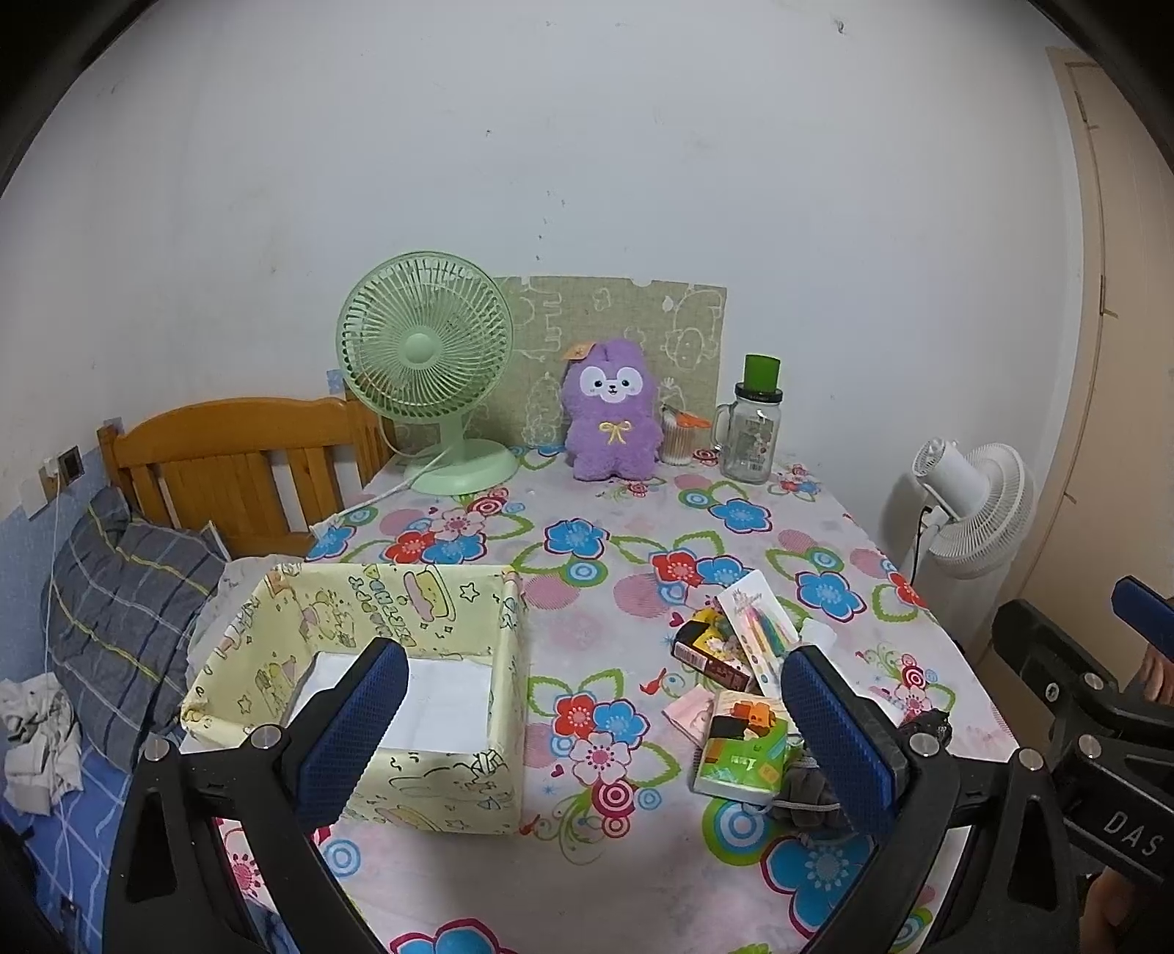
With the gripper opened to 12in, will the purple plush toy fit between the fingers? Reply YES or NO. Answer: YES.
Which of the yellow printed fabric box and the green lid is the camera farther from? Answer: I think the green lid.
